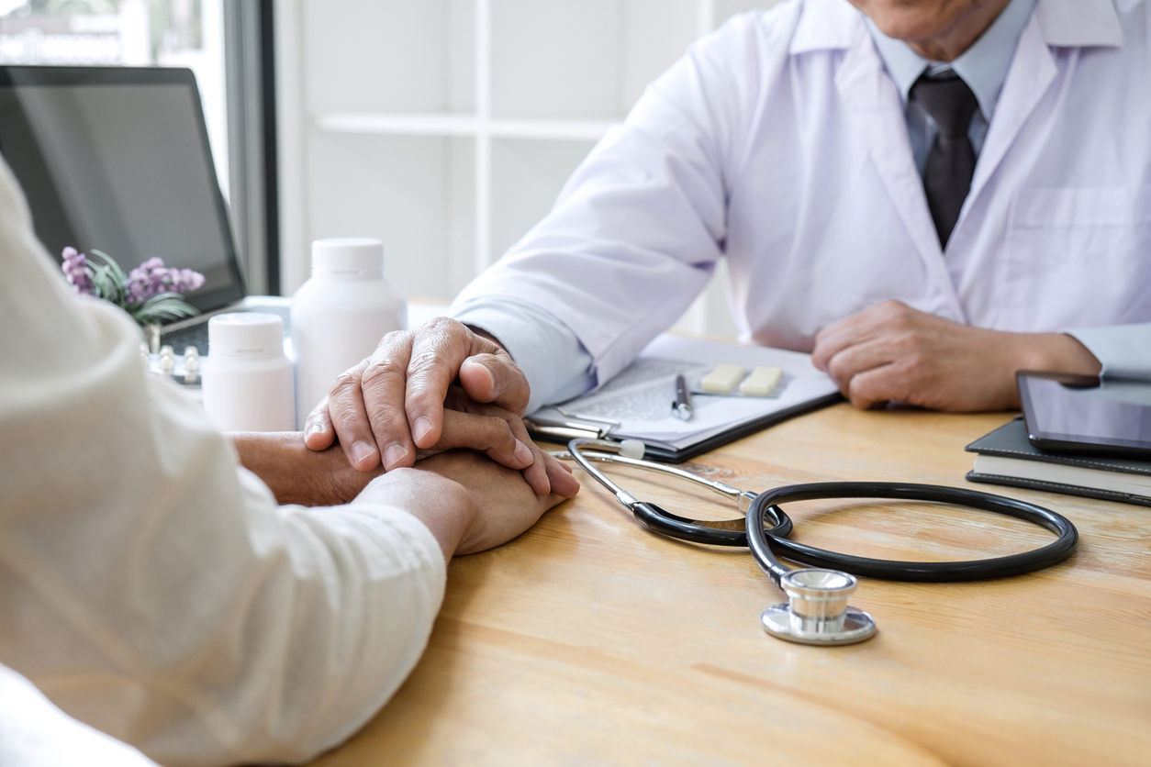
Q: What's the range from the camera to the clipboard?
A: I'd say 101.6 centimeters.
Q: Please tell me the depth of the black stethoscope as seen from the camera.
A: Looks like 76.1 centimeters.
